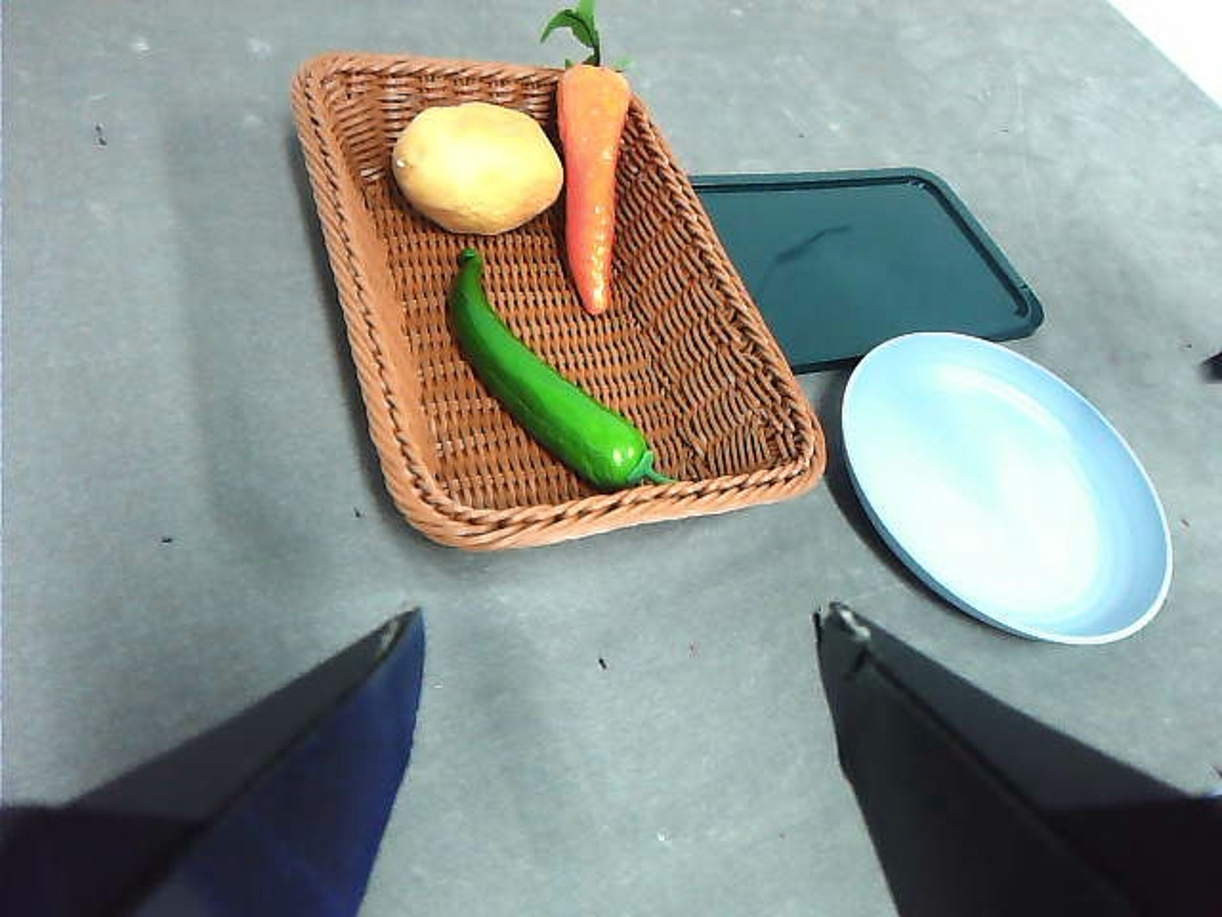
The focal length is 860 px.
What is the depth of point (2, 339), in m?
0.366
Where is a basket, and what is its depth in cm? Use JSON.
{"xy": [382, 363], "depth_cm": 34.3}
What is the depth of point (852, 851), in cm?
35.1
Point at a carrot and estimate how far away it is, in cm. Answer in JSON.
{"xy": [589, 182], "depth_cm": 45.7}
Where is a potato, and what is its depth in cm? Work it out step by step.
Position in the image: (480, 167)
Endpoints: (394, 168), (562, 168)
Span in the image = 562 - 394 = 168 px
Real span ≈ 8.5 cm
Depth = focal length · real span / span in the image = 860 · 8.5 / 168 = 43.5 cm
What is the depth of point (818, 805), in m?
0.358
